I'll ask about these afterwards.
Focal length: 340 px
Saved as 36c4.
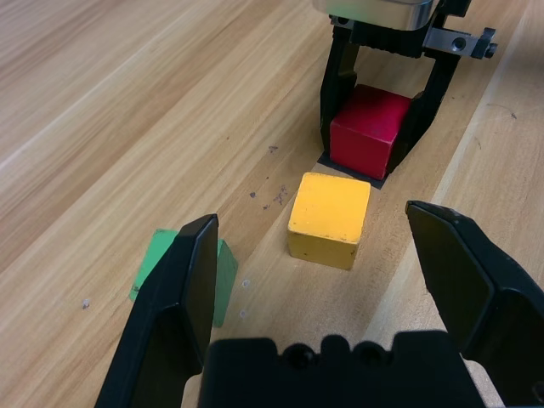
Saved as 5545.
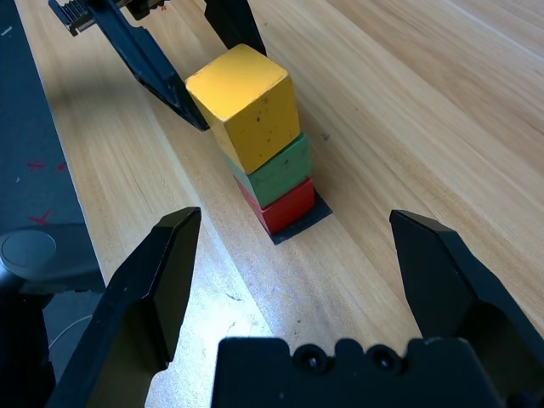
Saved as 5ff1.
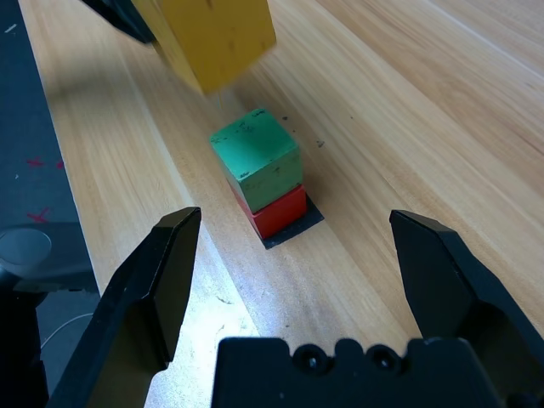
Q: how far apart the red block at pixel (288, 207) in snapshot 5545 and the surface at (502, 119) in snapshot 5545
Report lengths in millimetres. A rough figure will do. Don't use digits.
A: one hundred ninety millimetres
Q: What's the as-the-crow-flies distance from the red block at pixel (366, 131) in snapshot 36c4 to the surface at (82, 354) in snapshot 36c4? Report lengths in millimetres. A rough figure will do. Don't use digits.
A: two hundred fifteen millimetres
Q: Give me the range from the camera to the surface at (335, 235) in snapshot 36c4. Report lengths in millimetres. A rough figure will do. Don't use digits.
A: one hundred seventy-two millimetres
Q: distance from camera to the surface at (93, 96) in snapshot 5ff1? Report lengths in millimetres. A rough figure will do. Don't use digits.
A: three hundred sixty-one millimetres
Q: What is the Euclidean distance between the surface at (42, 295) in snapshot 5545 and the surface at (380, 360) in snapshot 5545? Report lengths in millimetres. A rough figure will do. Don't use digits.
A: four hundred fifty-six millimetres
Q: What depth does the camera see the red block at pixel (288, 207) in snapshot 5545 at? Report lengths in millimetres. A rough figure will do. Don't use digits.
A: two hundred thirty-three millimetres
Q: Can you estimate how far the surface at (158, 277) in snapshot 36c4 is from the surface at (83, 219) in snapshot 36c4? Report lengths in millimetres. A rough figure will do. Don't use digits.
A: one hundred ninety millimetres
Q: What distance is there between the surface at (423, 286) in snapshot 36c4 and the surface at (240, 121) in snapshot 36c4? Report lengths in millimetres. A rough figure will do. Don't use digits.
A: one hundred eighty-five millimetres
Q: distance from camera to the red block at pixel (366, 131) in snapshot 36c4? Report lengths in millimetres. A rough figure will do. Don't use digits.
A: two hundred eight millimetres
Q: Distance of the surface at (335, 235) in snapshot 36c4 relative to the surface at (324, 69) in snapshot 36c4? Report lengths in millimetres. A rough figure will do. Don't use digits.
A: one hundred ninety-two millimetres
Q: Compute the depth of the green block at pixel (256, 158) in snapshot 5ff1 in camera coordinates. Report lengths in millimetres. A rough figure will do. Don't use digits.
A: one hundred ninety-three millimetres
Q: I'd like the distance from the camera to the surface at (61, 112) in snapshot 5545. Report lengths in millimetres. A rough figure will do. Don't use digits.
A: three hundred fifty-two millimetres
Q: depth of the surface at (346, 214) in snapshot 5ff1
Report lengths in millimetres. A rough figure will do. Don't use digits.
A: two hundred fifty-five millimetres
